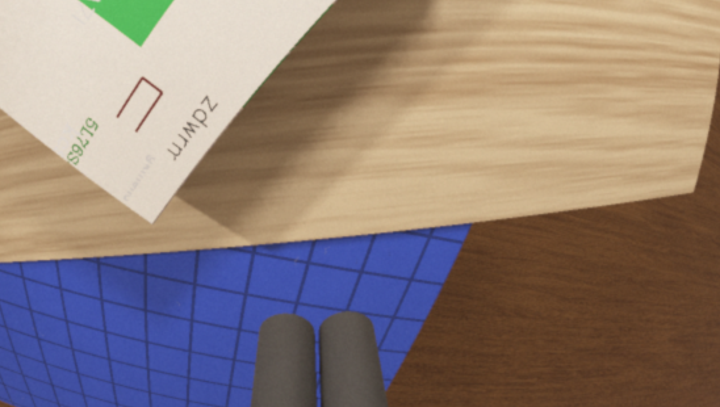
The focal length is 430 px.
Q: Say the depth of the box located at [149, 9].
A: about 14.2 centimetres
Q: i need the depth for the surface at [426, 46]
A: about 19.7 centimetres
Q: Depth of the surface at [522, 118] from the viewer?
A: about 22.1 centimetres
